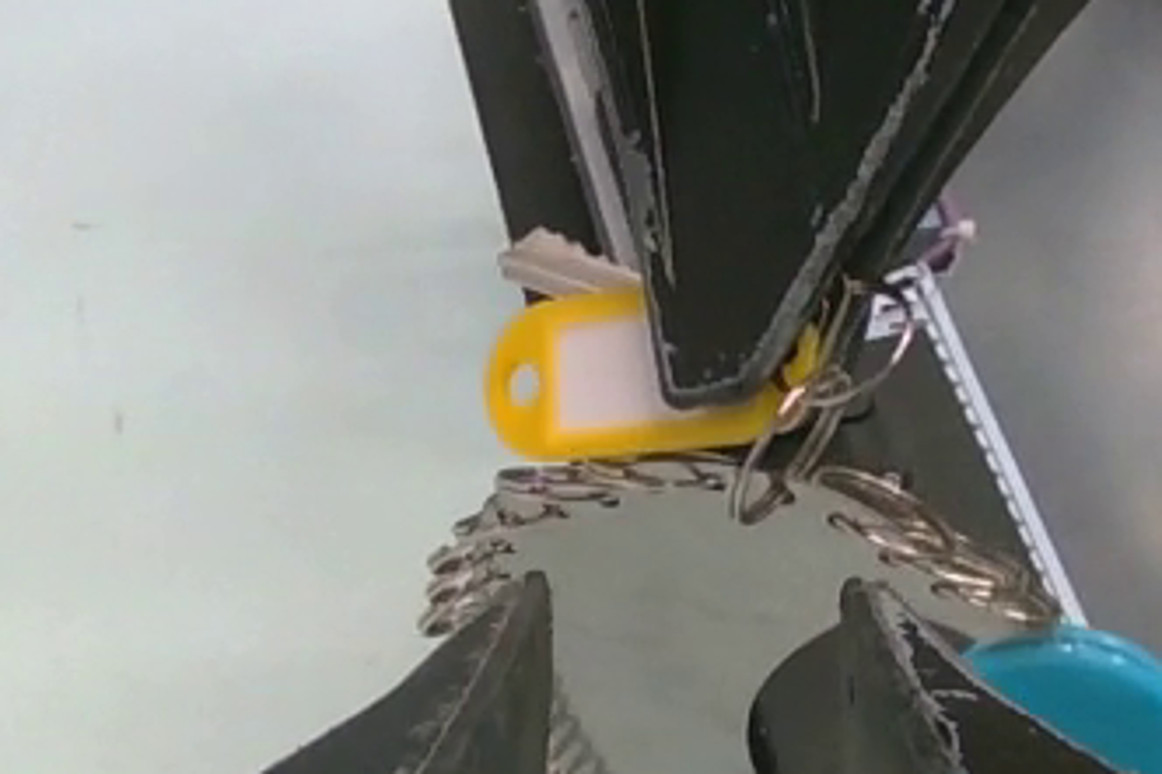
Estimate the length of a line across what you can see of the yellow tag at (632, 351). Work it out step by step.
Actual size ≈ 2.2 cm
Endpoints: (629, 287), (638, 452)
Apparent size = √((638 - 629)² + (452 - 287)²) = 165 px
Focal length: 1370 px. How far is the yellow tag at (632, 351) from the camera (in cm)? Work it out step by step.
Distance = focal length × actual size / apparent size = 1370 × 2.2 / 165 = 18.3 cm
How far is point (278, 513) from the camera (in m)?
0.51
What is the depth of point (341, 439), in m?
0.53
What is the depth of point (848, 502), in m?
0.19
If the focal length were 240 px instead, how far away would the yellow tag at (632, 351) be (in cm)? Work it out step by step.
Distance = focal length × actual size / apparent size = 240 × 2.2 / 165 = 3.2 cm
